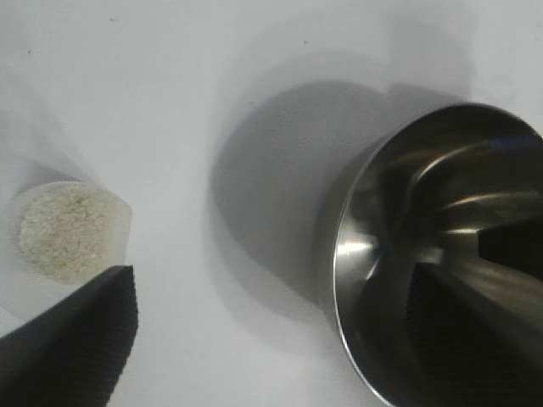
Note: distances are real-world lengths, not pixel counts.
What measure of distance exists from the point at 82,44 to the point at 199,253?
15.9 cm

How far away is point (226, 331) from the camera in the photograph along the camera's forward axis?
325mm

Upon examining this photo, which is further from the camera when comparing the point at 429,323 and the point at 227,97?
the point at 227,97

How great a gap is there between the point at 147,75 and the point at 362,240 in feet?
0.66

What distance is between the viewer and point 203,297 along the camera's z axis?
0.32 m

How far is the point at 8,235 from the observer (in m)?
0.27

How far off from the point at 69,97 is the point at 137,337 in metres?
0.17

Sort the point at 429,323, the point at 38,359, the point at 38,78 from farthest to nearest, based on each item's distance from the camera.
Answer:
1. the point at 38,78
2. the point at 429,323
3. the point at 38,359

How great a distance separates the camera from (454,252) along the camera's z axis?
35.9 centimetres

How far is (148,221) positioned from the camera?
0.30 m

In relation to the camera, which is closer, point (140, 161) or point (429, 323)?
point (429, 323)

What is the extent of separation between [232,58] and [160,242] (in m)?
0.14

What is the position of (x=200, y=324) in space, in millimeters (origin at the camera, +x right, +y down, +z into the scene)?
(-55, 96, 319)

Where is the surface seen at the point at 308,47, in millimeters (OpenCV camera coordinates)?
(25, -113, 344)

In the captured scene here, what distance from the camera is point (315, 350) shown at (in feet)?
1.17

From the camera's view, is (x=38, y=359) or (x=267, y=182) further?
(x=267, y=182)

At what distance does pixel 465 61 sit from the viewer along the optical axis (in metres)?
0.41

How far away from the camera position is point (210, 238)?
0.32 metres

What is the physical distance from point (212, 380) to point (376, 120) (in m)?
0.24

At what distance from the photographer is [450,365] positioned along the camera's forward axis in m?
0.10

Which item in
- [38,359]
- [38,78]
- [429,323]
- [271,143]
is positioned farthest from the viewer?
[271,143]

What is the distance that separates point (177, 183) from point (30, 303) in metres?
0.12

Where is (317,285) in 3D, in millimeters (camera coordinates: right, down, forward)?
(32, 72, 339)
